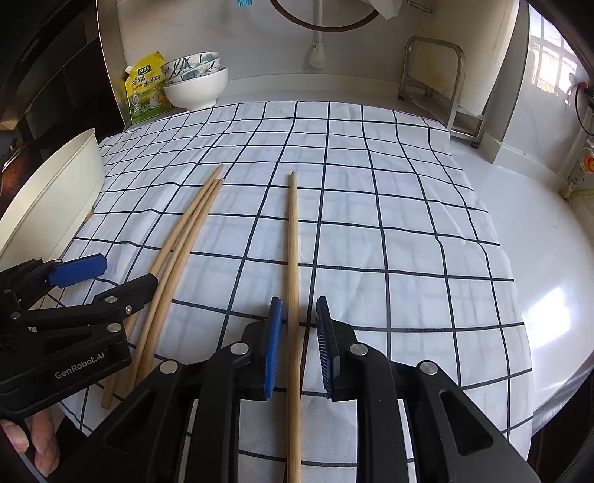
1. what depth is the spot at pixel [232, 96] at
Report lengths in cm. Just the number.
40.1
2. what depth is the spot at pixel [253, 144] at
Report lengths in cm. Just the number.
24.5
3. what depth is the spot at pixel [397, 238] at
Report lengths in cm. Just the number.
15.5
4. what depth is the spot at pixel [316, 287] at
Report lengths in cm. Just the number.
13.6
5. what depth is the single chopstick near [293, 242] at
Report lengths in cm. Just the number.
15.4
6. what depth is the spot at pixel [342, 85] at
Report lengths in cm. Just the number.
39.2
